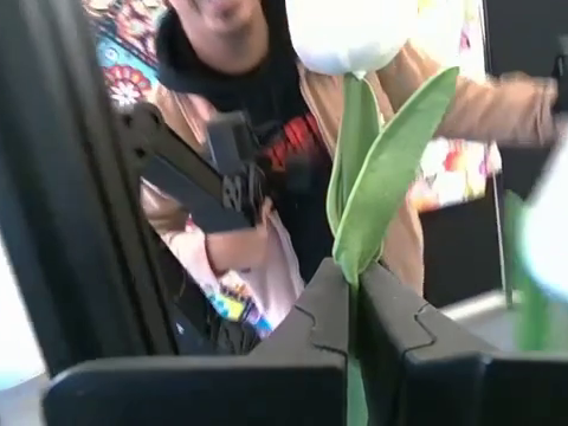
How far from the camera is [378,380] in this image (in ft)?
0.245

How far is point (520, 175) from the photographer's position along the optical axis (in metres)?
1.972

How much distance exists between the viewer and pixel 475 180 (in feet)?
6.083

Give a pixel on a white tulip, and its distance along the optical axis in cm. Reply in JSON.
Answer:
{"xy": [352, 30], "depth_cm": 9.8}

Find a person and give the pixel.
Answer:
(318, 206)

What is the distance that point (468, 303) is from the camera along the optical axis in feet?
6.804

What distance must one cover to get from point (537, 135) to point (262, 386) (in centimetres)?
71.3

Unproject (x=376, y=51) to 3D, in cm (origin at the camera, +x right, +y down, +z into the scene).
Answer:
(2.4, -4.2, 9.9)

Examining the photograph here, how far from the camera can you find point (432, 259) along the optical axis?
6.364 feet

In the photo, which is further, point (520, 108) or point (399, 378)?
point (520, 108)

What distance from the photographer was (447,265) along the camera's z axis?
77.75 inches

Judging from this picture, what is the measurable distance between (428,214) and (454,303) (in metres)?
0.557

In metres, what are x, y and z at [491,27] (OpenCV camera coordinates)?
(0.962, -0.858, 1.717)

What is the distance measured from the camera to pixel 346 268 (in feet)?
0.305

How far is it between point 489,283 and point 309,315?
7.702 ft

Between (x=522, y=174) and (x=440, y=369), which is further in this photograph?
(x=522, y=174)

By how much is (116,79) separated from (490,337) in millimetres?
2021

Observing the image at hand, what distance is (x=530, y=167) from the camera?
6.487 ft
